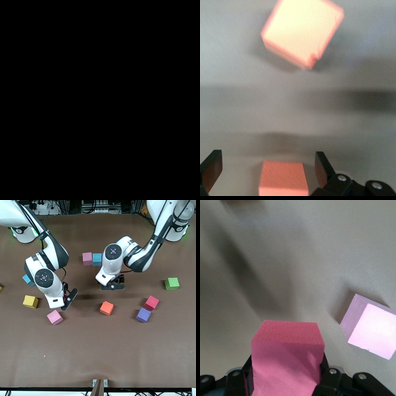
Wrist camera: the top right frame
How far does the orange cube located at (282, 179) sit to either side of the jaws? right: 1.5 cm
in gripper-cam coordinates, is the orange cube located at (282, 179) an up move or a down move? down
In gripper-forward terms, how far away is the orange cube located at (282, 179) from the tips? around 4.3 cm
